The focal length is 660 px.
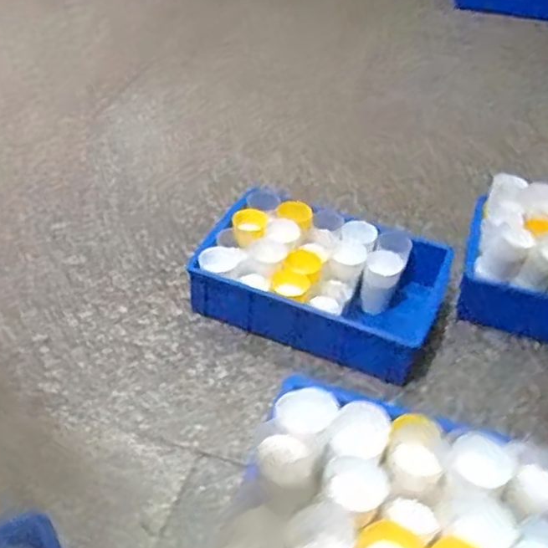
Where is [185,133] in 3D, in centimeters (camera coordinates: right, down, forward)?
(-21.1, -33.4, 158.0)

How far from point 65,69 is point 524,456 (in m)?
1.447

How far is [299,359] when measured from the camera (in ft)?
3.409

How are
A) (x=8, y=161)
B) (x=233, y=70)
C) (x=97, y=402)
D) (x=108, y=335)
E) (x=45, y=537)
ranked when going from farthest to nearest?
(x=233, y=70) > (x=8, y=161) > (x=108, y=335) > (x=97, y=402) > (x=45, y=537)

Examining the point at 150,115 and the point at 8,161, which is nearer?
the point at 8,161

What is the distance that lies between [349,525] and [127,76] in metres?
1.352

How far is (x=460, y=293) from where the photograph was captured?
115.9 centimetres

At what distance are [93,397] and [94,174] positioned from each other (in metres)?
0.583

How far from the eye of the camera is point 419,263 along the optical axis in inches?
45.79

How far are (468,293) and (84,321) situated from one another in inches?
25.77

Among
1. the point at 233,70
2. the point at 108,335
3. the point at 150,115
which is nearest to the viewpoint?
the point at 108,335

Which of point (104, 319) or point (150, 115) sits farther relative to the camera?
point (150, 115)

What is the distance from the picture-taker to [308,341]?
3.345ft

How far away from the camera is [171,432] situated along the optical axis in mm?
934

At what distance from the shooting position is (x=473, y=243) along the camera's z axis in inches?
44.42

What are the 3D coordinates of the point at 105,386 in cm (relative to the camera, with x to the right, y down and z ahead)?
(-25.1, 16.8, 98.3)

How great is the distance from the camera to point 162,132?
1552mm

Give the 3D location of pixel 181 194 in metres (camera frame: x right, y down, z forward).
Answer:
(-0.188, -0.161, 1.344)

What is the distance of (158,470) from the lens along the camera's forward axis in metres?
0.892

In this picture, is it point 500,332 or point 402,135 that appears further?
point 402,135

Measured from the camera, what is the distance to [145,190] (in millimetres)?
1347

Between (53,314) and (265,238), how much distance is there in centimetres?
37.0

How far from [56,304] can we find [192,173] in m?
0.425
